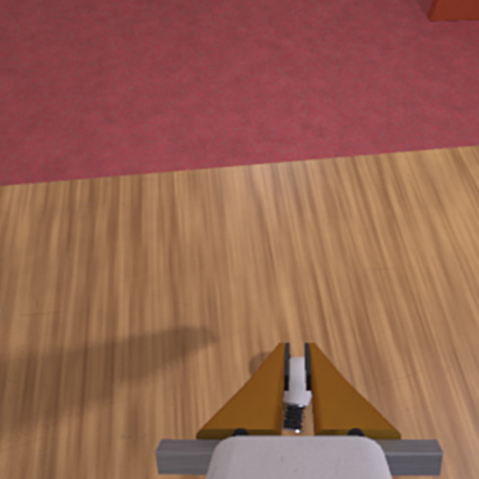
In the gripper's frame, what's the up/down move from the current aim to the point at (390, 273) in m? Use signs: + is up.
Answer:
0.015
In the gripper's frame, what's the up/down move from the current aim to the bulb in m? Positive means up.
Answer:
-0.035
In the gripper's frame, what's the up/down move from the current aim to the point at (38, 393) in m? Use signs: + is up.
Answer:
-0.038
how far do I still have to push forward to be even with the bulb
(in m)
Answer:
0.010
